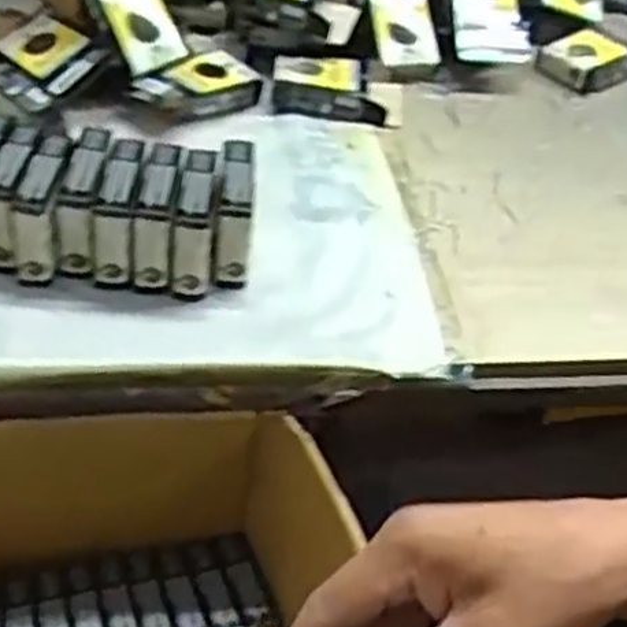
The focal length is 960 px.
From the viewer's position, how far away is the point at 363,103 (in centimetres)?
72.8

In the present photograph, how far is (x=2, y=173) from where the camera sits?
0.524 meters

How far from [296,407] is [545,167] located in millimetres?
303

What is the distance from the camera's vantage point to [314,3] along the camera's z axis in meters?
0.745

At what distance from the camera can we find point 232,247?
1.797ft

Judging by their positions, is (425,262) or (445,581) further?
(425,262)

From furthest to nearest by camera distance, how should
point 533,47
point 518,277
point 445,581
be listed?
point 533,47
point 518,277
point 445,581

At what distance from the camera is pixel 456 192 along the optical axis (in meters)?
0.680

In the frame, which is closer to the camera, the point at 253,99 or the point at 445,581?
the point at 445,581

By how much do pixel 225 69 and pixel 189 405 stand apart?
0.307 meters

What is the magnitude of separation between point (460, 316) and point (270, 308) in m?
0.114

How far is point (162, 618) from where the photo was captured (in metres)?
0.554

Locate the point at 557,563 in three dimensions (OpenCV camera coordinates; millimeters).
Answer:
(82, 84, 321)

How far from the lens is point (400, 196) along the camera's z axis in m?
0.663

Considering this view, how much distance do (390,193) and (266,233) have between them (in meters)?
0.114

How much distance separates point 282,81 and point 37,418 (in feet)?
1.121

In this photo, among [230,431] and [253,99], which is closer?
[230,431]

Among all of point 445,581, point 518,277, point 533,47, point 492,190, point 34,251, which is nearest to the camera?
point 445,581

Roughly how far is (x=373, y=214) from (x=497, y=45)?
26.9cm

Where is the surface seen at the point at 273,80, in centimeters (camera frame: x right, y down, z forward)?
(-3.1, -17.4, 72.8)

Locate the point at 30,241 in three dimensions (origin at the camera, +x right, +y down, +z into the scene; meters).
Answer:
(-0.156, -0.039, 0.524)

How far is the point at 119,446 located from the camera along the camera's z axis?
53.3cm

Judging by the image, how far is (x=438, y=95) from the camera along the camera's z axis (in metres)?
0.792
